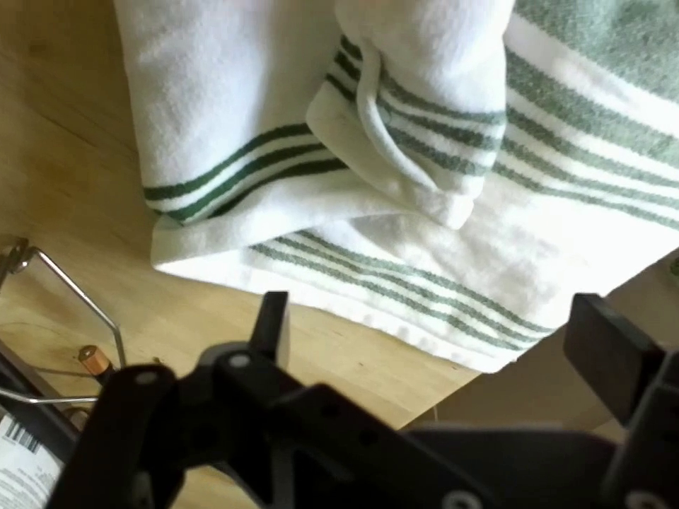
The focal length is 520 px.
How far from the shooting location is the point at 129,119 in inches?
9.89

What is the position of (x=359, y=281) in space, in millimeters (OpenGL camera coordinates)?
(12, -16, -313)

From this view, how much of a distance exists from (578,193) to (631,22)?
0.080 metres

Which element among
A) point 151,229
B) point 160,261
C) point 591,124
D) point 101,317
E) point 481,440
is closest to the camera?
point 481,440

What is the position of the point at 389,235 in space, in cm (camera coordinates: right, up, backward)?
(2.8, 1.0, -28.9)

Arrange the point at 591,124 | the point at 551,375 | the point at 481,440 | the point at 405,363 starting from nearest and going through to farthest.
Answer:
the point at 481,440, the point at 591,124, the point at 405,363, the point at 551,375

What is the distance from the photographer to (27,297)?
1.078 feet

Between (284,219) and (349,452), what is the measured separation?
184 millimetres

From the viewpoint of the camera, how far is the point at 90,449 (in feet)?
0.283

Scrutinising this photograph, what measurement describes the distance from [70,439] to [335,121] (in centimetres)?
31.2

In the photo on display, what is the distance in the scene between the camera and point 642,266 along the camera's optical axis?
30.4 centimetres

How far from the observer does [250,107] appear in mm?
228

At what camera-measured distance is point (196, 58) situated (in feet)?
0.665

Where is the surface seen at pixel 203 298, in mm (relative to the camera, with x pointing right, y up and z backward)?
(-86, -28, -327)

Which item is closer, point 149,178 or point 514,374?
point 149,178

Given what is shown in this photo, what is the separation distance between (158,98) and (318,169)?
8.0cm

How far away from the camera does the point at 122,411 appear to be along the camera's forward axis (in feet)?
0.314

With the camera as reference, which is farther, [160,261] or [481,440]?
[160,261]

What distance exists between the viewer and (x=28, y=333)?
350 mm

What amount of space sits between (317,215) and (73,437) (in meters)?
0.267

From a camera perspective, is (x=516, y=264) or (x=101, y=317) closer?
(x=516, y=264)

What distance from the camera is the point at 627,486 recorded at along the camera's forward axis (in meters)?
0.072

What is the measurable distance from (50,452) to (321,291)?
24.6 centimetres
